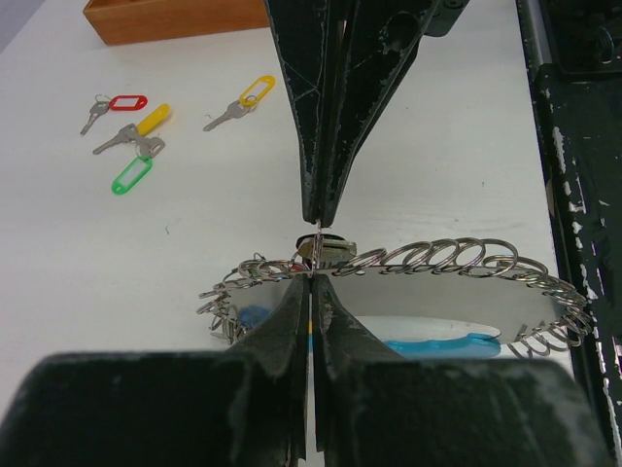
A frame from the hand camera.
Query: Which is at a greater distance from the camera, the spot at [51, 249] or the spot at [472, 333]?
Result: The spot at [51, 249].
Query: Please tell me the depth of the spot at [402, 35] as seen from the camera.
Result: 9.1 centimetres.
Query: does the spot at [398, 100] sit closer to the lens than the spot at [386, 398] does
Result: No.
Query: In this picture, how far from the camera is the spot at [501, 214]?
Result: 27.9 centimetres.
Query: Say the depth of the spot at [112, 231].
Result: 34.2 centimetres.
